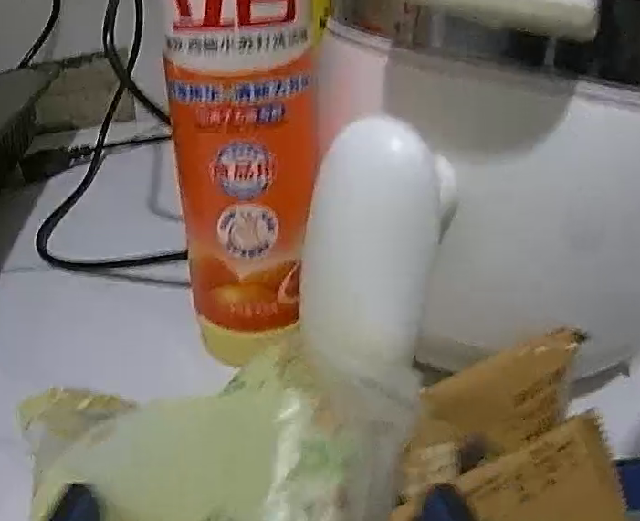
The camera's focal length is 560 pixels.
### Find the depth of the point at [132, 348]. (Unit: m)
About 0.251 m from the camera.

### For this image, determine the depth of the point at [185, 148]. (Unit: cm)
Estimated at 19.0 cm.

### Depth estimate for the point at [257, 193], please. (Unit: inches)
The point at [257, 193] sits about 7.5 in away.

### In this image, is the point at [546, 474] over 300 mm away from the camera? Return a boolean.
false

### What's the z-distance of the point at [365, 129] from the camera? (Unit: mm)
Maybe 145 mm.

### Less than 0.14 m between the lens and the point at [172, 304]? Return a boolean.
false

